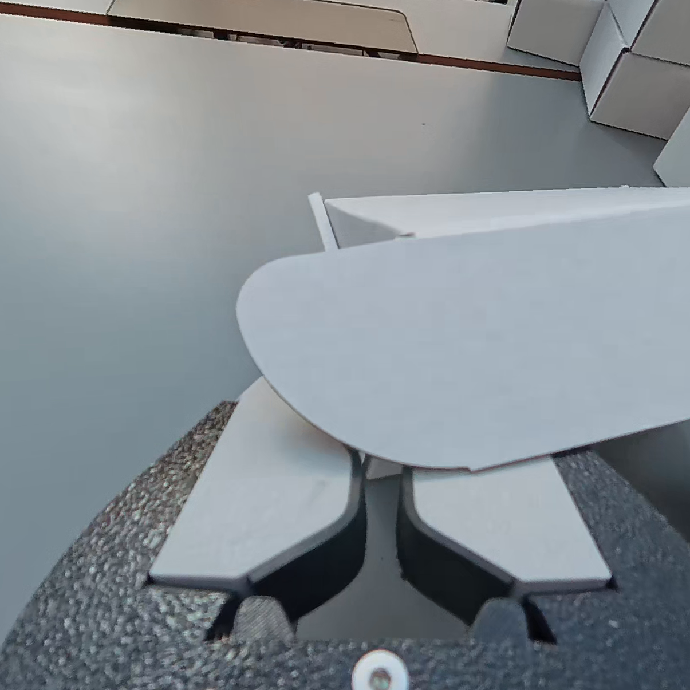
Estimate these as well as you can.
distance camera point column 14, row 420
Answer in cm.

18.1 cm

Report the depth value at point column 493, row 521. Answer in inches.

2.7 in

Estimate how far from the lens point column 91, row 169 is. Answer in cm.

27.5 cm

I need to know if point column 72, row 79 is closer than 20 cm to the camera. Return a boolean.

False

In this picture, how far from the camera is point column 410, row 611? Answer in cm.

14.9 cm

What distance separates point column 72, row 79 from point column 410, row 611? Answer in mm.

377 mm

